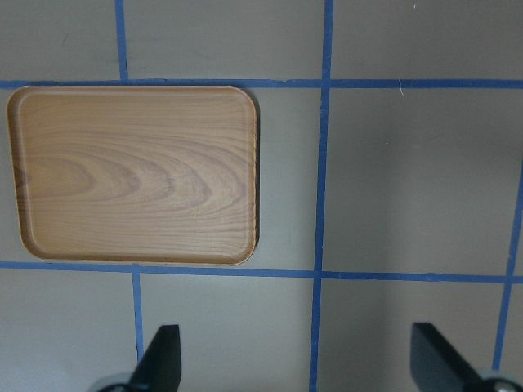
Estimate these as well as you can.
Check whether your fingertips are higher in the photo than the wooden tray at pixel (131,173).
No.
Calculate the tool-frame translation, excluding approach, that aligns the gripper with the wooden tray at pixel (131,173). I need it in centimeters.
18.0 cm left / 5.4 cm up.
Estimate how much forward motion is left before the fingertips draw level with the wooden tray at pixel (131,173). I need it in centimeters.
About 32.6 cm.
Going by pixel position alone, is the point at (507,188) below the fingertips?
No.
